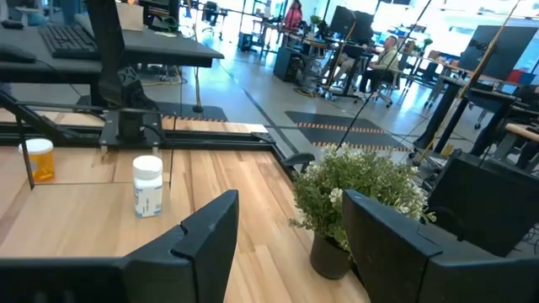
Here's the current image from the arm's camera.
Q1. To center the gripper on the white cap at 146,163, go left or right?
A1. Left

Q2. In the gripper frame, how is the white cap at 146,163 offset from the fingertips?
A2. Left: 18.9 cm, down: 9.6 cm and forward: 26.7 cm

